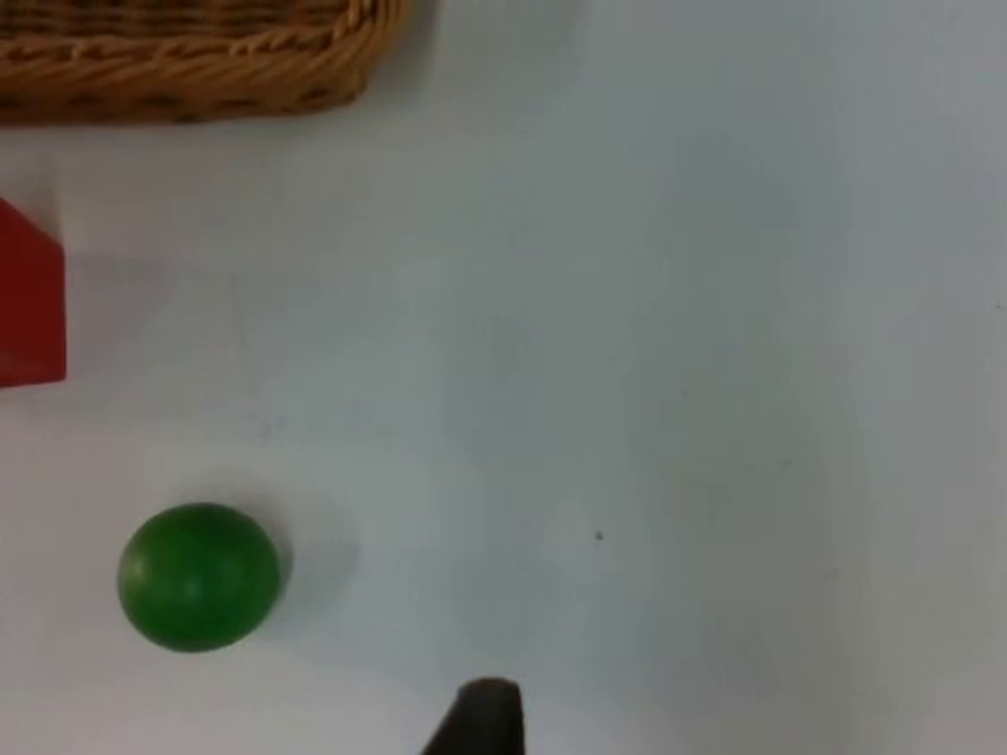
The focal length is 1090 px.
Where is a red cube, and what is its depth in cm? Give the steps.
Location: (33, 330)
Edge pixels: (33, 224), (33, 383)
Span in pixels = 383 - 224 = 159 px
Actual span ≈ 5.1 cm
Depth = focal length · actual span / span in pixels = 1090 · 5.1 / 159 = 35.0 cm
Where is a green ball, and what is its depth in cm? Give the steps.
Location: (201, 576)
Edge pixels: (166, 513), (231, 642)
Span in pixels = √((231 - 166)² + (642 - 513)²) = 144 px
Actual span ≈ 4.3 cm
Depth = focal length · actual span / span in pixels = 1090 · 4.3 / 144 = 32.5 cm
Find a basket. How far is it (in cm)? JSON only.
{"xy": [81, 61], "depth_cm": 31.5}
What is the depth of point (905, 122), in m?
0.38
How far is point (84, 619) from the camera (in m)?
0.35
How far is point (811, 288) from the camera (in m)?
0.37
